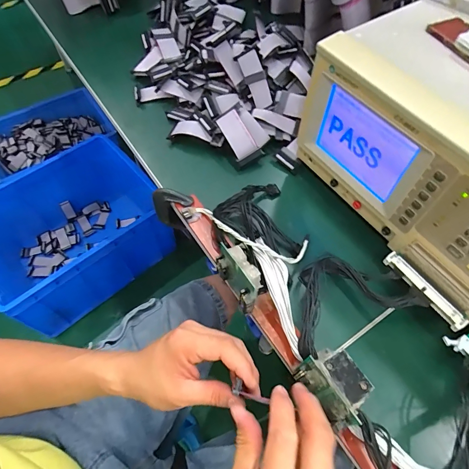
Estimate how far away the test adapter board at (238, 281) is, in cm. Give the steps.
Endpoints: (220, 243), (255, 299)
Real size: about 7.2 cm
Size in pixels = sqrt((255 - 220)^2 + (299 - 243)^2) = 66 px
Focal length: about 340 px
Distance = focal length * real size / size in pixels = 340 * 7.2 / 66 = 37.1 cm
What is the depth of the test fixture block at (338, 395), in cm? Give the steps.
Endpoints: (306, 358), (359, 424)
Real size: about 7.7 cm
Size in pixels = sqrt((359 - 306)^2 + (424 - 358)^2) = 85 px
Distance = focal length * real size / size in pixels = 340 * 7.7 / 85 = 30.8 cm
